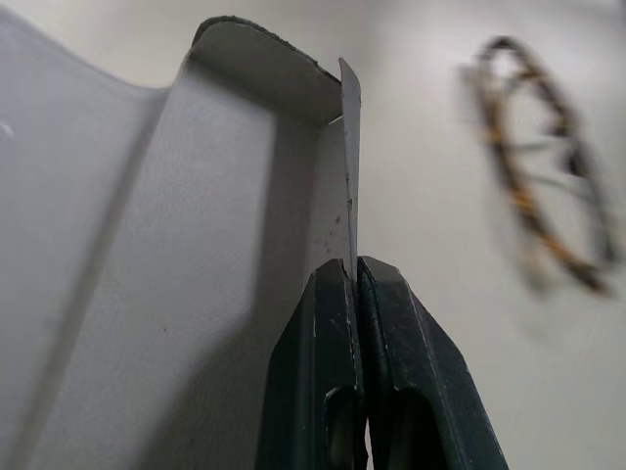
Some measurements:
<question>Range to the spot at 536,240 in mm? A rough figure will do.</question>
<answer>158</answer>
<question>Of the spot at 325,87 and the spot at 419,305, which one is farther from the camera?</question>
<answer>spot at 325,87</answer>
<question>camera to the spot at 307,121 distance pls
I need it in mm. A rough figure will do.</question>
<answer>145</answer>
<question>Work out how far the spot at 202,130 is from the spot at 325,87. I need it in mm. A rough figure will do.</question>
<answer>45</answer>
